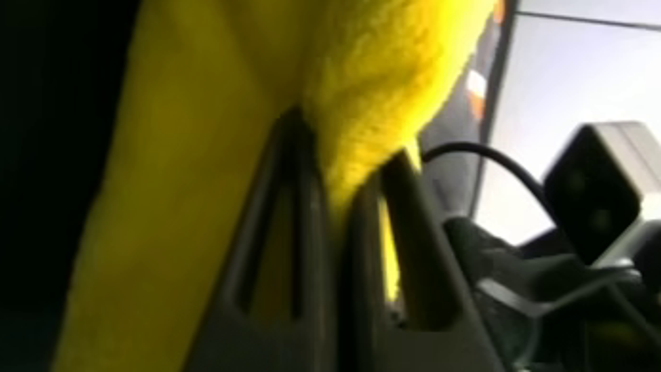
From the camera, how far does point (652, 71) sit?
87.5 centimetres

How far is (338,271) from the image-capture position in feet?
0.31

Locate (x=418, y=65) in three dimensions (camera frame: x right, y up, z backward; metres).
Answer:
(0.014, 0.020, -0.101)

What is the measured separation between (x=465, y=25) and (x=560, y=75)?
2.867ft

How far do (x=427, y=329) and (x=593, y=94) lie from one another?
35.49 inches

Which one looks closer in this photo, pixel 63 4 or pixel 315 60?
pixel 315 60

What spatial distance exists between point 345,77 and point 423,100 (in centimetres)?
1.3

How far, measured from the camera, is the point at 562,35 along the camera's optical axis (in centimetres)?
89.8

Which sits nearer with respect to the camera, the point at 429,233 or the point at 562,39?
the point at 429,233

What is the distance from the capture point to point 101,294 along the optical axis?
5.17 inches

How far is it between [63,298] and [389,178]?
0.311 ft

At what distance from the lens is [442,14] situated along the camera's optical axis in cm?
9.9

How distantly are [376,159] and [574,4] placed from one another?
2.904 ft

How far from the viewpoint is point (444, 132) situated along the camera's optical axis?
370 millimetres

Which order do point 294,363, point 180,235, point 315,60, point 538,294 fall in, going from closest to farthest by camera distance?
1. point 294,363
2. point 315,60
3. point 180,235
4. point 538,294

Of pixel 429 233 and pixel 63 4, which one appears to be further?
pixel 63 4

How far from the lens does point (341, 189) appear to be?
0.10 m

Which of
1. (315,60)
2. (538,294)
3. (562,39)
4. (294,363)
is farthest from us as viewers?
(562,39)

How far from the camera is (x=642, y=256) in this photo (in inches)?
10.04

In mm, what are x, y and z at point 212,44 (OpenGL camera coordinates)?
(-24, 29, -122)

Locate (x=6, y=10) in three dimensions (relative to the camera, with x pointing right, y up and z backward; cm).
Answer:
(-6.7, 3.6, -12.0)

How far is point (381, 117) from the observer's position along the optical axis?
0.336 feet
